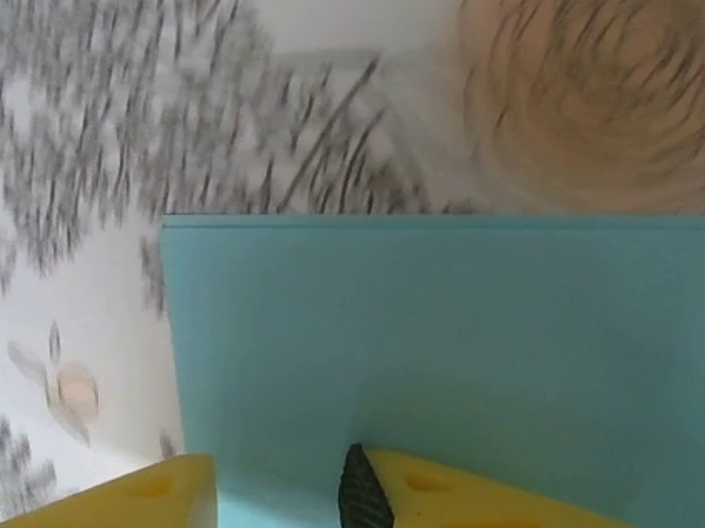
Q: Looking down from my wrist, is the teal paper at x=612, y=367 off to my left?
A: no
